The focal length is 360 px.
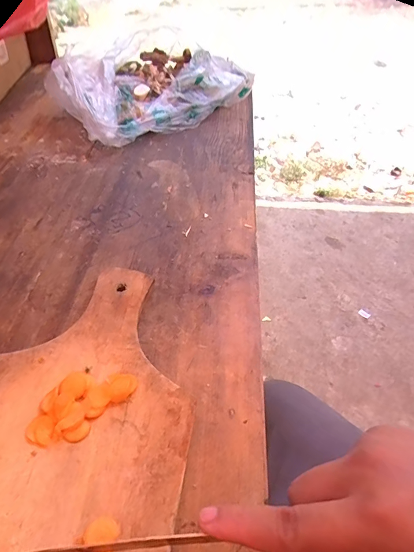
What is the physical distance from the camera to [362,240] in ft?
5.138

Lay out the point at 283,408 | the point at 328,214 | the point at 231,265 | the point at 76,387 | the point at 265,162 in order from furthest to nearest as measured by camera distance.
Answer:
the point at 265,162
the point at 328,214
the point at 283,408
the point at 231,265
the point at 76,387

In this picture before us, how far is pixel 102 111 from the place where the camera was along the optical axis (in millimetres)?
493

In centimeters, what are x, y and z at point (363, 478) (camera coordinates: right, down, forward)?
(7.5, 9.6, 17.2)

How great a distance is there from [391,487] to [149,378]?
0.172 m

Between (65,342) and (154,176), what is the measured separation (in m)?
0.258

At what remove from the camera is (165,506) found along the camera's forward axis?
222 mm

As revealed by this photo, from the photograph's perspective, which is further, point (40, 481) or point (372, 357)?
point (372, 357)

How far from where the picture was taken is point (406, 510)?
0.155m

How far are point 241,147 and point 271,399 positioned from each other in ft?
1.286

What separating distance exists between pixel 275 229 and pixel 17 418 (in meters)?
1.432

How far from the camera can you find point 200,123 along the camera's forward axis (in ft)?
1.836

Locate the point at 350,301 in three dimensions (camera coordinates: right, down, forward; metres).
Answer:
(0.532, 0.094, 1.344)

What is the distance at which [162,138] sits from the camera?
527 mm

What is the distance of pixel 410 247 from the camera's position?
1543 millimetres

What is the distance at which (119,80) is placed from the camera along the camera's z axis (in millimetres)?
537

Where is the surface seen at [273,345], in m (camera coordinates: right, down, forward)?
(0.226, 0.234, 1.223)

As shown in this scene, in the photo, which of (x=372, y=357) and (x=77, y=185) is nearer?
(x=77, y=185)

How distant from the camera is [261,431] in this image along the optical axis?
0.267 meters

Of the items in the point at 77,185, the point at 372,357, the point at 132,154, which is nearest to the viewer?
the point at 77,185

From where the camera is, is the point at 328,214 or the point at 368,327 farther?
the point at 328,214

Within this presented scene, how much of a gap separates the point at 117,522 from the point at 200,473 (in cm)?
6.0

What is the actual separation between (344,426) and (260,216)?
119.0 centimetres
